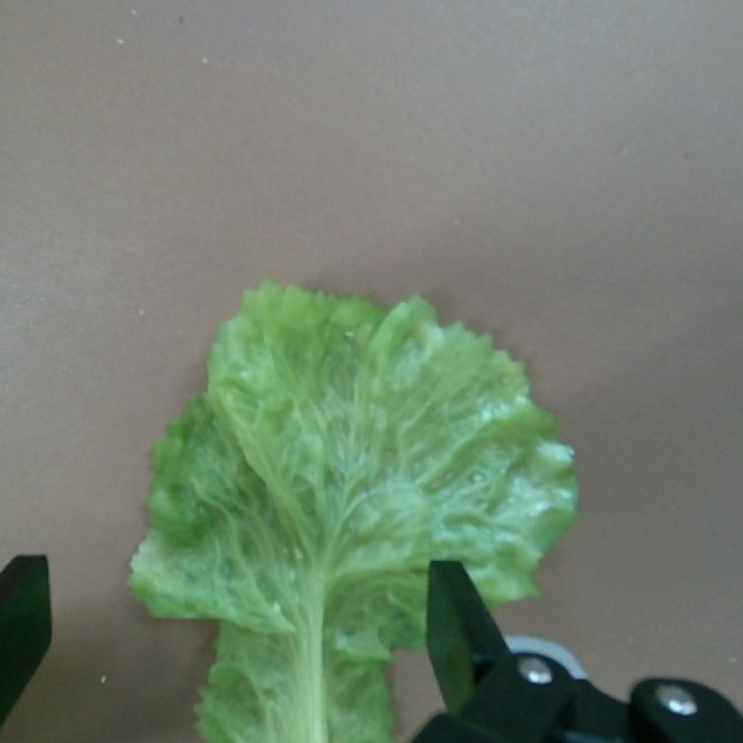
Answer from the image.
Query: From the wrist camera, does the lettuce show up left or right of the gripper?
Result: right
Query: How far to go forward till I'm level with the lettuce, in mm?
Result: 15
